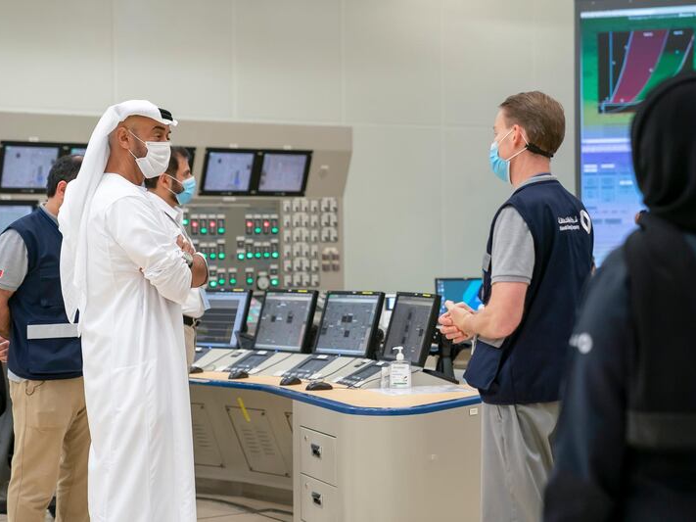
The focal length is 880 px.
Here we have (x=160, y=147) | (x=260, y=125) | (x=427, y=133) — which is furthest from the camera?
(x=427, y=133)

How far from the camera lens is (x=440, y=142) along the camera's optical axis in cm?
770

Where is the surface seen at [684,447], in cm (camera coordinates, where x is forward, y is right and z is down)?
(112, 43, 24)

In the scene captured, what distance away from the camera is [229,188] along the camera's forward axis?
6.42 m

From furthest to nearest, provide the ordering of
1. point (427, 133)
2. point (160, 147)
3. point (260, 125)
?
point (427, 133) > point (260, 125) > point (160, 147)

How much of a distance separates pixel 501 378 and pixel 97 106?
5.03 metres

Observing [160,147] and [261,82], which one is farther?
[261,82]

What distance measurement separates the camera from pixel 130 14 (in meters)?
6.63

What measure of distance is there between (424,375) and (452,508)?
62 cm

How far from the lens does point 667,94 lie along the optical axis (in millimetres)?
1175

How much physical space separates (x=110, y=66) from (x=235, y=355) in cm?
292

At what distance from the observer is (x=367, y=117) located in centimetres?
745

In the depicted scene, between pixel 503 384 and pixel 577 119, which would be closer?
pixel 503 384

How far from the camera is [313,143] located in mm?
6540

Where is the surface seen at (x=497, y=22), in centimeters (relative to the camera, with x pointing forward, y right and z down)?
(787, 134, -214)

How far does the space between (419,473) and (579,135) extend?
14.5 feet

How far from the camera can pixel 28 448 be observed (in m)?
3.17

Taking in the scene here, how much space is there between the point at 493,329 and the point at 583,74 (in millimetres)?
5322

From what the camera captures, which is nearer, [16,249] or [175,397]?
[175,397]

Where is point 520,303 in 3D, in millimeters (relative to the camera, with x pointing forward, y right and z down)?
(2296, 451, 110)

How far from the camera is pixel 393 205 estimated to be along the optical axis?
24.7ft

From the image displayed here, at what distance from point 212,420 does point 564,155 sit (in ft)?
14.7

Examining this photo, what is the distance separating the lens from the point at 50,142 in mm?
5844
